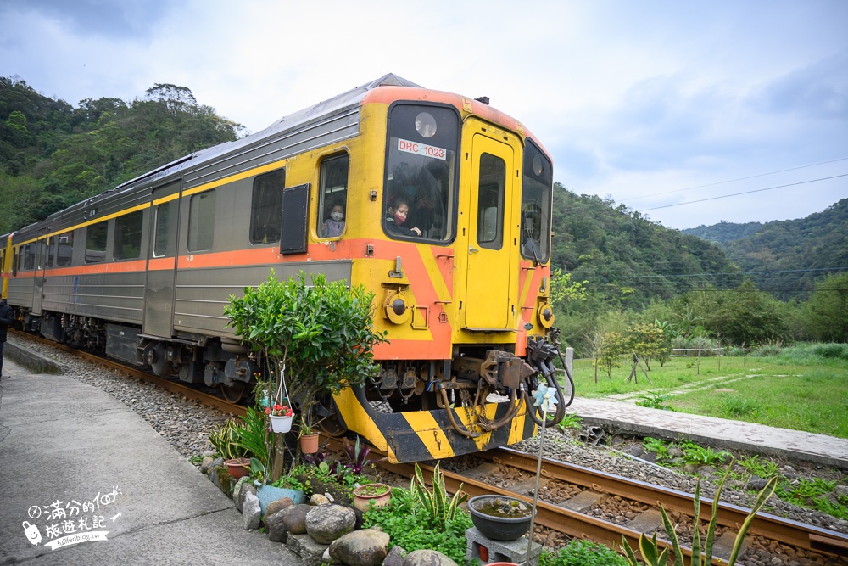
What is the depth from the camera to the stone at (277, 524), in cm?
364.3
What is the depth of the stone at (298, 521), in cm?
361.5
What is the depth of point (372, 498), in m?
3.902
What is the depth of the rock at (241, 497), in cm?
413.7
